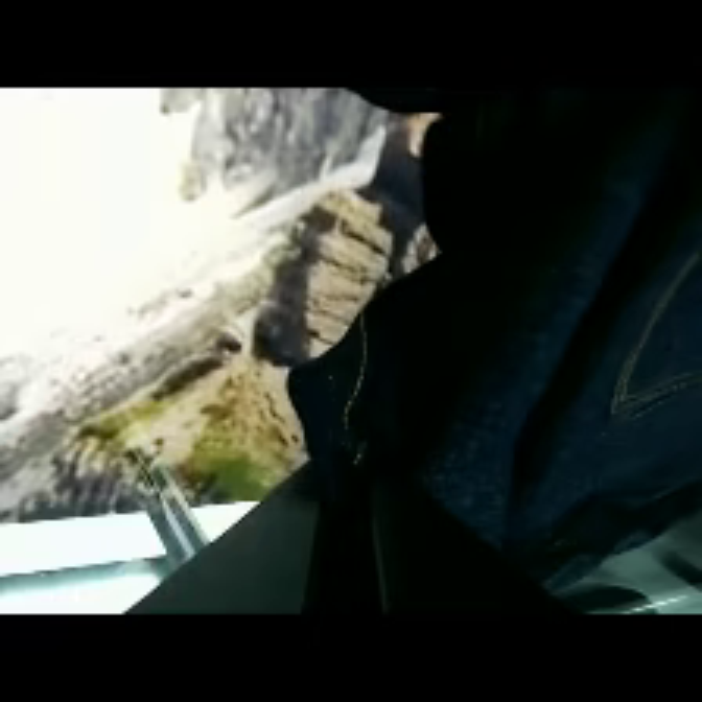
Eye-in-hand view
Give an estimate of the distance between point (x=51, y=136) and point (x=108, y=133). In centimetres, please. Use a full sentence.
The vector from point (x=51, y=136) to point (x=108, y=133) has a length of 1.3 cm.
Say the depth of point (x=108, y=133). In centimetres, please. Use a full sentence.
Point (x=108, y=133) has a depth from the camera of 17.9 cm.
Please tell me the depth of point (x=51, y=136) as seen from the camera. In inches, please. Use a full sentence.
Point (x=51, y=136) is at a depth of 6.8 in.
